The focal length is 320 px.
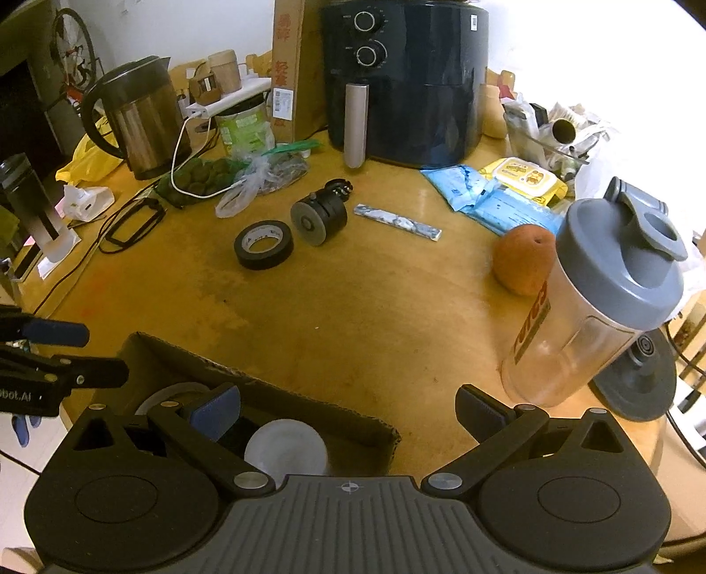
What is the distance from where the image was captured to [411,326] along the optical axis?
0.319 metres

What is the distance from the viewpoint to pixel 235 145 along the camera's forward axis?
0.528 meters

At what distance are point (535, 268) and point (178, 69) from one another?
1545 millimetres

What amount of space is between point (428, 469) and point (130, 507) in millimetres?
240

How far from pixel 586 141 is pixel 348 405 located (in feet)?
1.522

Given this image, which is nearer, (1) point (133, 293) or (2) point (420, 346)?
(2) point (420, 346)

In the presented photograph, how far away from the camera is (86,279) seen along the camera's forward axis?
0.406 metres

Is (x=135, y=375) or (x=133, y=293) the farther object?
(x=133, y=293)

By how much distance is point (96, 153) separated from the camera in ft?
1.809

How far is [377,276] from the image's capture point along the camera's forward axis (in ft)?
1.184

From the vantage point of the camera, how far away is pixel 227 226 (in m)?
0.439

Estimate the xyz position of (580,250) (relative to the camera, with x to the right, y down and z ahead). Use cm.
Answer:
(11.9, -2.9, 13.8)

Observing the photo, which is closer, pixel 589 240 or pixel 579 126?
pixel 589 240

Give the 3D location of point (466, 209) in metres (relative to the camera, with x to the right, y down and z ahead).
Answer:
(0.158, -0.130, 0.414)

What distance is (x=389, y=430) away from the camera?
0.187m

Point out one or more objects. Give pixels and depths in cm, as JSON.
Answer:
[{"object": "cardboard box", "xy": [264, 393], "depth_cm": 22.3}, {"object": "orange fruit", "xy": [523, 258], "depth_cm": 29.7}, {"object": "black wheel", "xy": [318, 217], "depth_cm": 35.6}, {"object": "air fryer", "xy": [405, 84], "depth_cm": 38.5}, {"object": "shaker bottle", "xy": [591, 309], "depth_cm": 14.5}, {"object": "wooden table", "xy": [353, 318], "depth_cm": 32.9}]

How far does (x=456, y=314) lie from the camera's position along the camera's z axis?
0.324 meters

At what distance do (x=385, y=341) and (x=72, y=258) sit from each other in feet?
1.885
